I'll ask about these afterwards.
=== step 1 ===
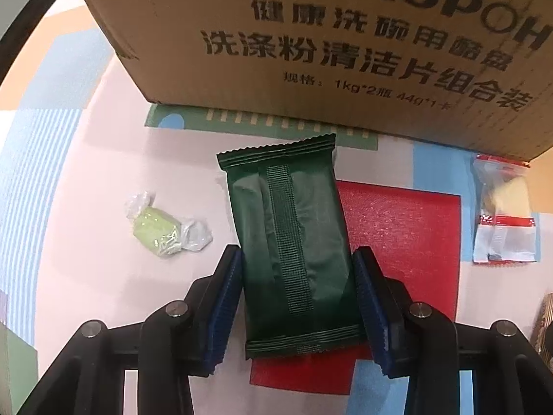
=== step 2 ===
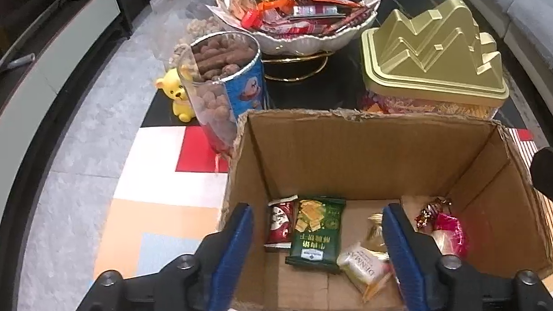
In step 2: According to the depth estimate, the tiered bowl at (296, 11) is 15.1 inches from the camera.
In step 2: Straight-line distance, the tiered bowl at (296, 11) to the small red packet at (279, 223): 11.7 inches.
